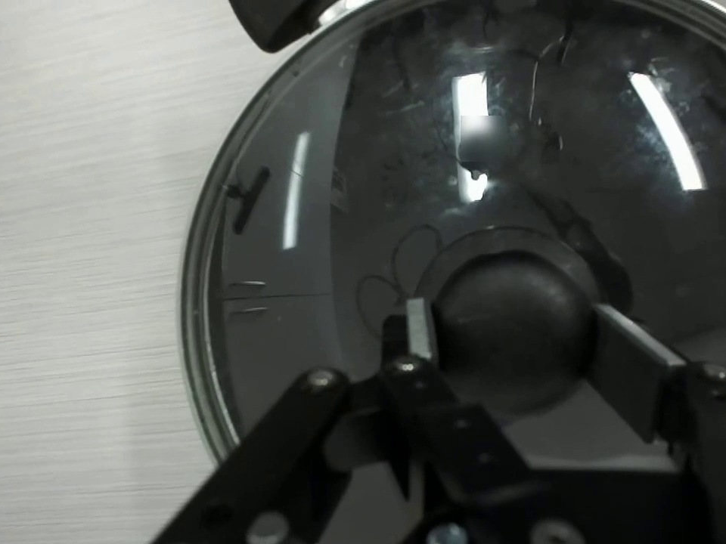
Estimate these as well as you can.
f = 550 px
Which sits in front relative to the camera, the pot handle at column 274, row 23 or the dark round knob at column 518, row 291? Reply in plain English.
Between the pot handle at column 274, row 23 and the dark round knob at column 518, row 291, the lens is nearest to the dark round knob.
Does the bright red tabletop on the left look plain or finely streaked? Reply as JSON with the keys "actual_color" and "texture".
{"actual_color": "light grey, not bright red", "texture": "finely streaked"}
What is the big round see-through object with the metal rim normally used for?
Covering a pot or pan
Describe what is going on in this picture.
A gripper's jaws are on either side of the black knob of a round glass lid, seen from above. The lid has a metal rim and reflects bright ceiling lights, and part of a black handle shows near the top. A pale, finely streaked surface is visible on the left.
